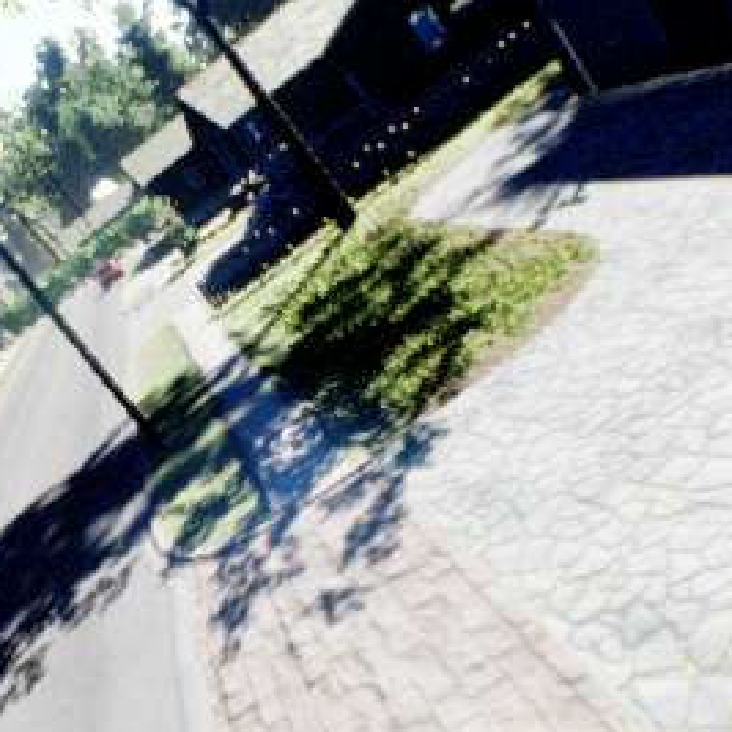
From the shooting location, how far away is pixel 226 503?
45.5 feet

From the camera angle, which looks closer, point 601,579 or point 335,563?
point 601,579

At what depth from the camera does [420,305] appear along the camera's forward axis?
16657 mm

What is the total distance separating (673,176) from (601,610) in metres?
9.16

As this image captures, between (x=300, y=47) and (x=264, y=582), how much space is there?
87.6 feet

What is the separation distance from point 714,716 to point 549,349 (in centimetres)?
647

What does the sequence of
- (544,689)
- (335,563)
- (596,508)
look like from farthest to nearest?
(335,563) → (596,508) → (544,689)

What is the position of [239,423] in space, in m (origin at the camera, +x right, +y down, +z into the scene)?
(-2.53, 1.14, 16.95)

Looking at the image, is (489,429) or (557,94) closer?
(489,429)

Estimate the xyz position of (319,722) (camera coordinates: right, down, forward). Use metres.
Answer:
(-0.47, 3.30, 8.08)

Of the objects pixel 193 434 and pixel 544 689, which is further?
pixel 193 434

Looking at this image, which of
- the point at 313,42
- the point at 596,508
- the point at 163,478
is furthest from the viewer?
the point at 313,42

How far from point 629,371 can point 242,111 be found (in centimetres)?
2441

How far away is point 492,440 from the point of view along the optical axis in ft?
36.1

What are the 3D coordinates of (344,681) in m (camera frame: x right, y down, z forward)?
(-0.26, 3.02, 8.42)

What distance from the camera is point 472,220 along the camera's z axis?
19.5 m

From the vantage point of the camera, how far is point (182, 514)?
1460cm

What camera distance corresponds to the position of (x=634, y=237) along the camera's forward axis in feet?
45.0

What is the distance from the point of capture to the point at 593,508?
8.80 metres

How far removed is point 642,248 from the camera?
521 inches

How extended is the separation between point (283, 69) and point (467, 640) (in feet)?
92.6

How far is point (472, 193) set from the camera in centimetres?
2150

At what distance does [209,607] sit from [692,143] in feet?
35.0
